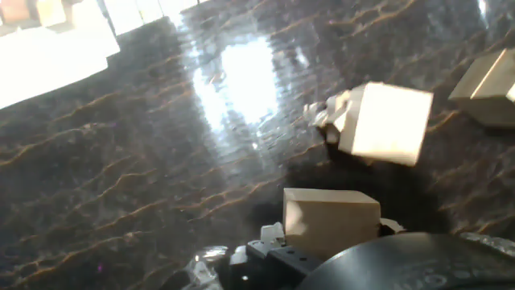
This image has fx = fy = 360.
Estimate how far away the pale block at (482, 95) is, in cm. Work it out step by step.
Physical size ~ 7.9 cm
Edges: (482, 57), (482, 122)
Apparent size = 122 - 57 = 65 px
Distance from the camera = focal length * physical size / apparent size = 360 * 7.9 / 65 = 43.8 cm
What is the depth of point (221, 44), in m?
0.464
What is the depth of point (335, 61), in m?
0.462
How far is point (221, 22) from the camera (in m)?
0.463
